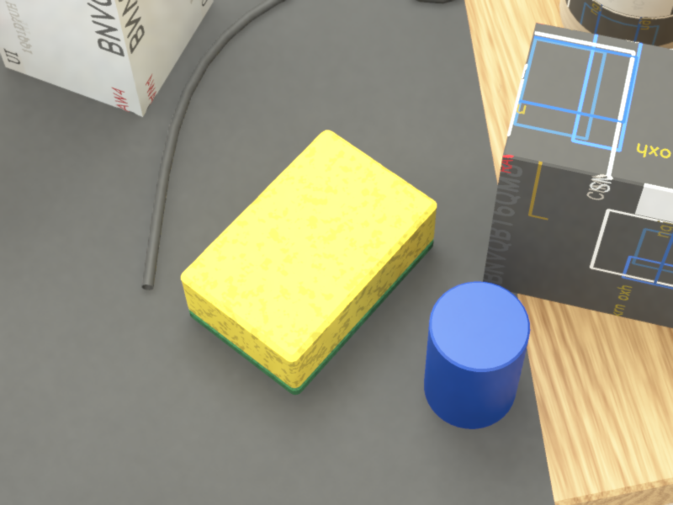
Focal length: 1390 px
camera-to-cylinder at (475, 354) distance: 0.51 metres.
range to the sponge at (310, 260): 0.55 metres.
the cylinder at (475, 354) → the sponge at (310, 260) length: 0.08 metres.
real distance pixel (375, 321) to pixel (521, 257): 0.07 metres.
